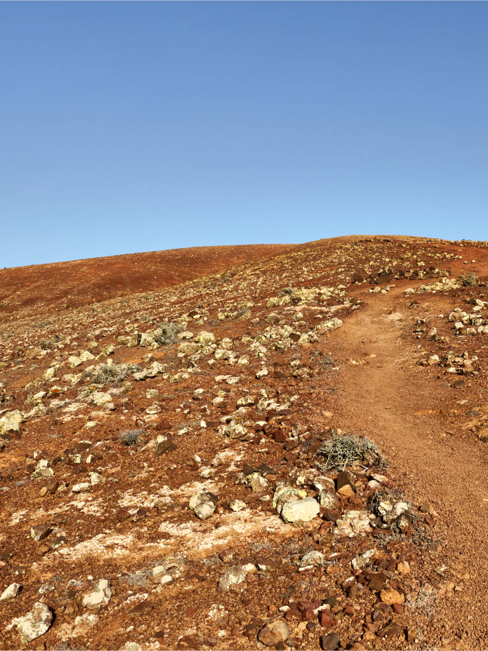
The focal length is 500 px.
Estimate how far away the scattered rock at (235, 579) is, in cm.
468.4
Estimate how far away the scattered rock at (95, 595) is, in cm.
444.1
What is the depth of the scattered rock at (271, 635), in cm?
405.5
